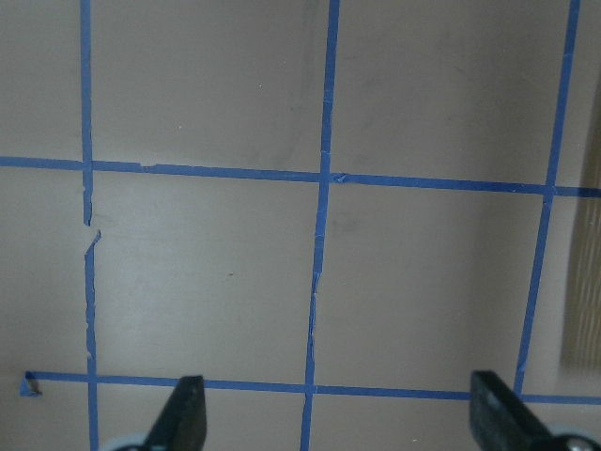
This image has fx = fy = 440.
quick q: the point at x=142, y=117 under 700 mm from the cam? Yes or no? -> yes
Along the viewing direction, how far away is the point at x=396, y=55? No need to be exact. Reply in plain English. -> I'd estimate 436 mm.
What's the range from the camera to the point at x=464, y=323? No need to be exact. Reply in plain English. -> Roughly 488 mm from the viewpoint.
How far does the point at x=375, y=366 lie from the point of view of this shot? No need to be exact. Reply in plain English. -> 496 mm from the camera.
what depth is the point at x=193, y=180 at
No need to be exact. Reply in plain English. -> The point at x=193, y=180 sits about 457 mm away.
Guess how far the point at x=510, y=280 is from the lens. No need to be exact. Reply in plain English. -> About 479 mm from the camera.
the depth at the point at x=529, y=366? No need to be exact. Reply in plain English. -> Roughly 497 mm from the viewpoint.
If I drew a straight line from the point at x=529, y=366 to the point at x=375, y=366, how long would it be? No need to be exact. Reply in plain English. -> Best guess: 176 mm.
